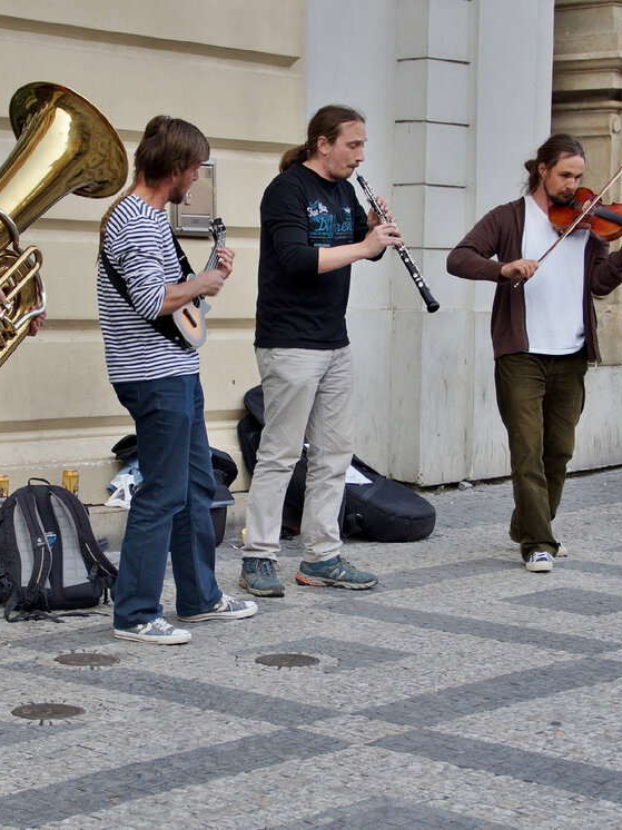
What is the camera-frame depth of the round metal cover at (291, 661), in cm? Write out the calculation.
Opposite edges: (255, 660), (319, 660)
Real size across the line of sight ≈ 21.0 cm
Size in pixels = 319 - 255 = 64 px
Focal length ≈ 1620 px
Depth = focal length * real size / size in pixels = 1620 * 21.0 / 64 = 531.6 cm
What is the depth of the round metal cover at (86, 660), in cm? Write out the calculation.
Opposite edges: (56, 657), (116, 661)
Real size across the line of sight ≈ 19.8 cm
Size in pixels = sqrt((116 - 56)^2 + (661 - 657)^2) = 60 px
Depth = focal length * real size / size in pixels = 1620 * 19.8 / 60 = 534.6 cm
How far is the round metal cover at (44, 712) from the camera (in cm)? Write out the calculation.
Opposite edges: (11, 711), (84, 711)
Real size across the line of sight ≈ 20.9 cm
Size in pixels = 84 - 11 = 73 px
Depth = focal length * real size / size in pixels = 1620 * 20.9 / 73 = 463.8 cm
